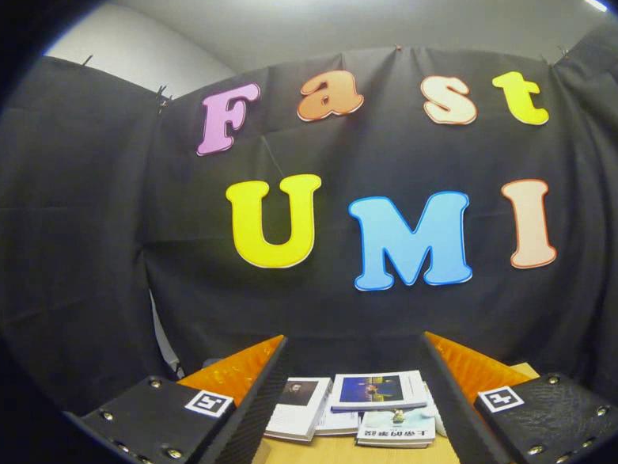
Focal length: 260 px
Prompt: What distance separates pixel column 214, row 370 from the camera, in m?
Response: 0.105

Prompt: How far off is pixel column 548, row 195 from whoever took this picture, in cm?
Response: 52.8

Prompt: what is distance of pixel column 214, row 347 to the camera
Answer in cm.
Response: 88.6

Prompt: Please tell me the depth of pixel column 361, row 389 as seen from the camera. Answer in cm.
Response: 51.3

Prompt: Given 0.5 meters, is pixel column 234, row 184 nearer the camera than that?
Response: Nope.

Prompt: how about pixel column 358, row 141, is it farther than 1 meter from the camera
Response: Nope.

